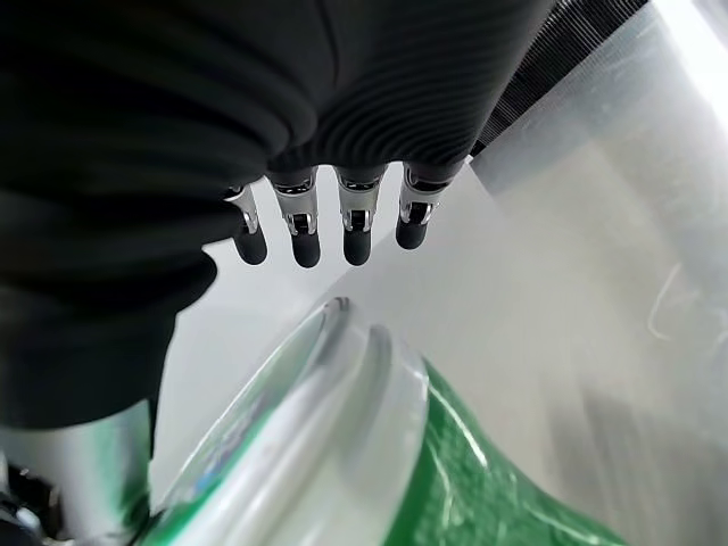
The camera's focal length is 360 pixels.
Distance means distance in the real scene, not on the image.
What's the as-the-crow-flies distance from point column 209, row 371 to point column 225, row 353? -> around 43 mm
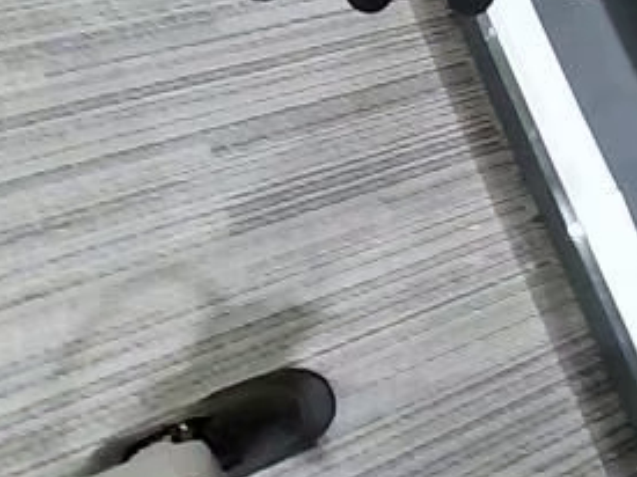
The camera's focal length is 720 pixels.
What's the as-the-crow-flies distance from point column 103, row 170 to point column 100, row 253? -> around 69 mm
